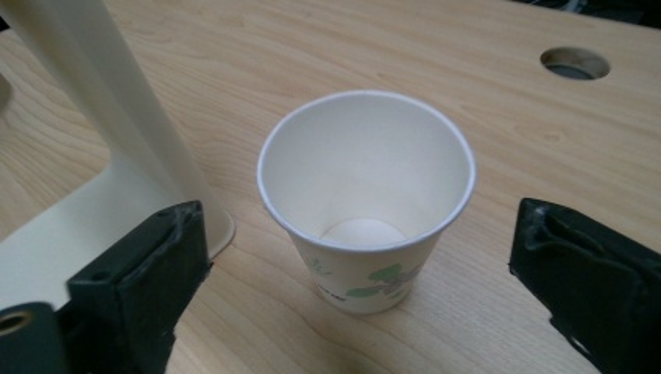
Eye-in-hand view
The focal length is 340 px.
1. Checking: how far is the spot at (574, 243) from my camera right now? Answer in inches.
2.8 inches
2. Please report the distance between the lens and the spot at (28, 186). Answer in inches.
9.2 inches
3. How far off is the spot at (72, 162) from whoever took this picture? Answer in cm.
24.6 centimeters
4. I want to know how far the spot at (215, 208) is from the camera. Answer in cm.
17.7 centimeters
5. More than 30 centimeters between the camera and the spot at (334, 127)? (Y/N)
N
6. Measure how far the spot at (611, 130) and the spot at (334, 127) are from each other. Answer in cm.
20.5 centimeters
